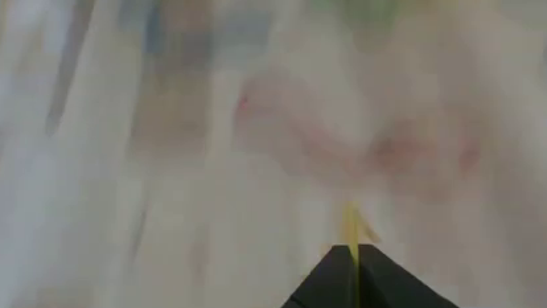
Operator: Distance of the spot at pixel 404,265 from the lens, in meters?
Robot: 0.192 m
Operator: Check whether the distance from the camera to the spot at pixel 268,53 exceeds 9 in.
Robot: yes
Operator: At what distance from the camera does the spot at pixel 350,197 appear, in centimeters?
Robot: 21.9 cm
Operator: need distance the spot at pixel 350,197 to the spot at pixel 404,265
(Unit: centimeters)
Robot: 4.5 cm
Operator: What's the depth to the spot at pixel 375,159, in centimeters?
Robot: 23.2 cm
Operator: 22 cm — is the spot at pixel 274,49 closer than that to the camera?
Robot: no
